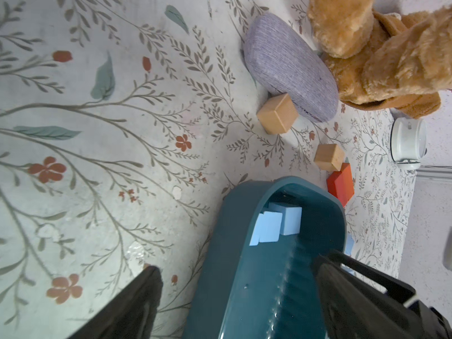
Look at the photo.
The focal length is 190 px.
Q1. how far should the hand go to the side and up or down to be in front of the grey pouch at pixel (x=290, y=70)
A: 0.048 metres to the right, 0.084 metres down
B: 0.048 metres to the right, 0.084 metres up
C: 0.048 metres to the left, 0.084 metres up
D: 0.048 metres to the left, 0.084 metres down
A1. B

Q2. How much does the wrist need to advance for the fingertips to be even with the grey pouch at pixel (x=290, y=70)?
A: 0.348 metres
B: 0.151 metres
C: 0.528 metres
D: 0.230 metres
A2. B

